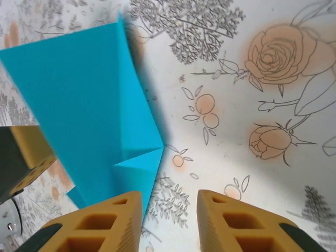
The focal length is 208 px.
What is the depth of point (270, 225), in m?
0.06
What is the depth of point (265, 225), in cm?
6.3
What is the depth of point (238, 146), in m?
0.11
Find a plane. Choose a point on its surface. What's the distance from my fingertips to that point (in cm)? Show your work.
Where the fingertips would meet: pixel (169, 201), depth ≈ 9.4 cm
Plane: pixel (79, 94), depth ≈ 13.4 cm
Forward = object depth - fingertip depth = 13.4 - 9.4 = 4.0 cm
Right of the fingertips ≈ -5.9 cm
Down from the fingertips ≈ -5.4 cm
Total distance = √(forward² + right² + down²) = √(4.0² + (-5.9)² + (-5.4)²) = 8.9 cm
